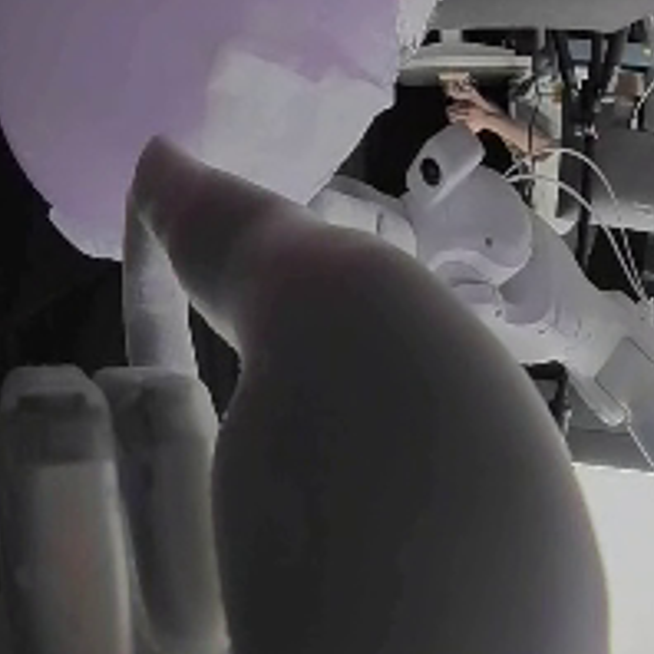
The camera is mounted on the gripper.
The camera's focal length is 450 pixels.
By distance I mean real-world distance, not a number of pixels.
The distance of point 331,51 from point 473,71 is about 153.9 centimeters.
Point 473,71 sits 144.1 centimeters from the camera.
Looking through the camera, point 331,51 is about 14.2 centimeters away.
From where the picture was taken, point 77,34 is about 12.1 centimeters away.
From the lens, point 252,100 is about 14.2 centimeters away.
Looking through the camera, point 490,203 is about 32.6 centimeters away.
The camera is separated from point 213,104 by 13.9 centimeters.
